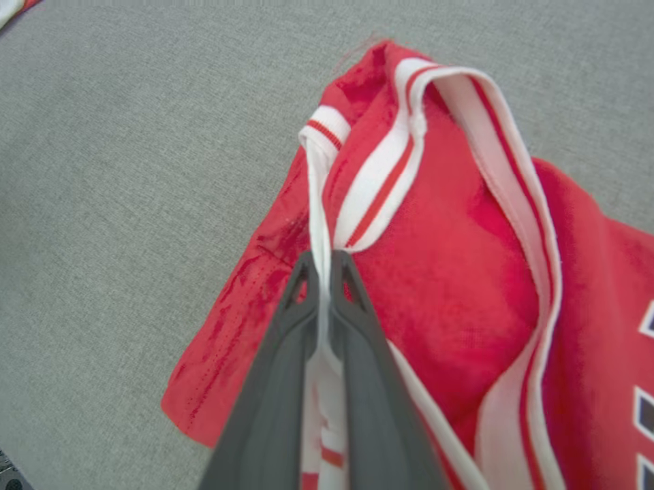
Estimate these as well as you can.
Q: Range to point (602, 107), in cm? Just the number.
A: 17.1
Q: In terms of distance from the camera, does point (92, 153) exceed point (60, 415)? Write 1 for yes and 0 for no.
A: 1
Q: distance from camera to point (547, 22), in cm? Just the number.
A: 19.6
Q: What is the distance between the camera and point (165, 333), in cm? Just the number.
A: 16.9
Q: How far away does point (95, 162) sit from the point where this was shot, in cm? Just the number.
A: 20.1
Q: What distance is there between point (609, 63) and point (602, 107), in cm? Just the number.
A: 3.5
